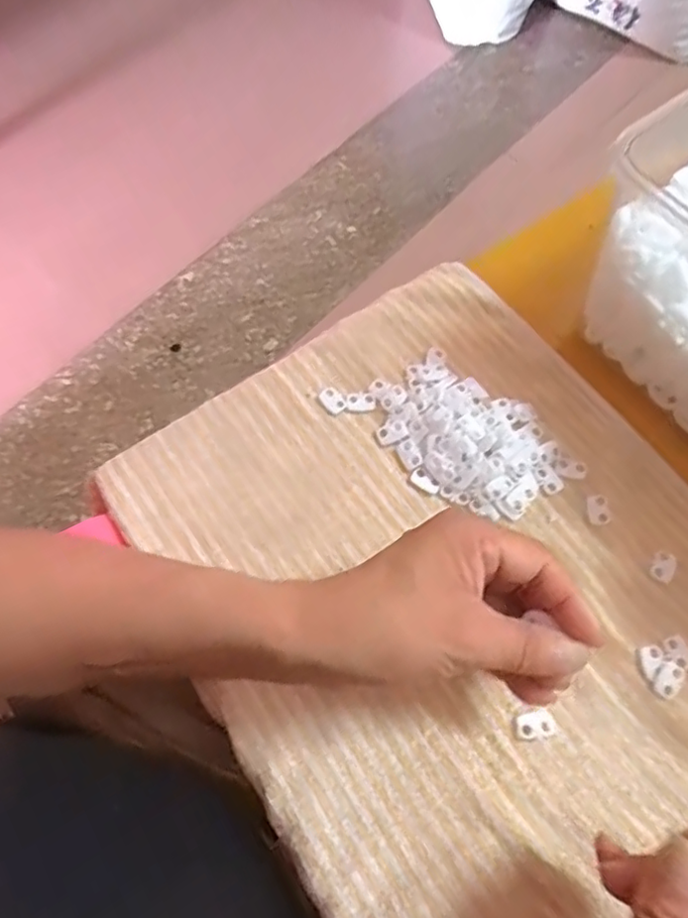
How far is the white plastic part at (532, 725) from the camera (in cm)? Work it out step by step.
Edge pixels: (512, 725), (556, 725)
Real size: about 2.3 cm
Size in the image = 556 - 512 = 44 px
Focal length: about 610 px
Depth = focal length * real size / size in the image = 610 * 2.3 / 44 = 31.9 cm
